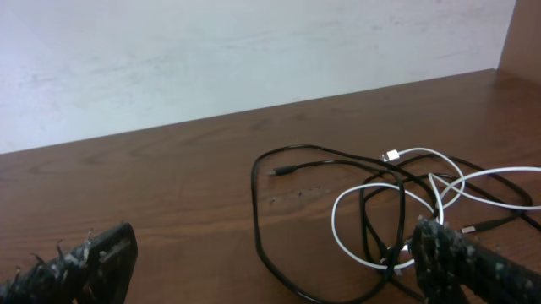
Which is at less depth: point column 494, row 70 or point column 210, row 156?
That's point column 210, row 156.
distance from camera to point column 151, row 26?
20.0 inches, roughly.
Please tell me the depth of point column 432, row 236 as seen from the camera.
Its depth is about 3.1 inches.
